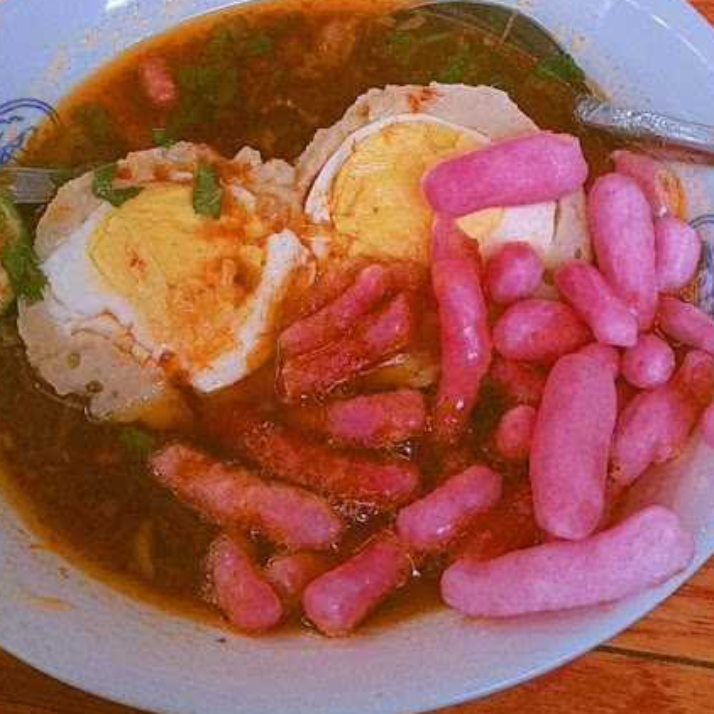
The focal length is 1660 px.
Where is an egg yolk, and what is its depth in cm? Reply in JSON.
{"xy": [181, 268], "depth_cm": 38.3}
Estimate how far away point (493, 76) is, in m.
0.415
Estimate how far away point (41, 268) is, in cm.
38.1
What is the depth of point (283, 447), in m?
0.358
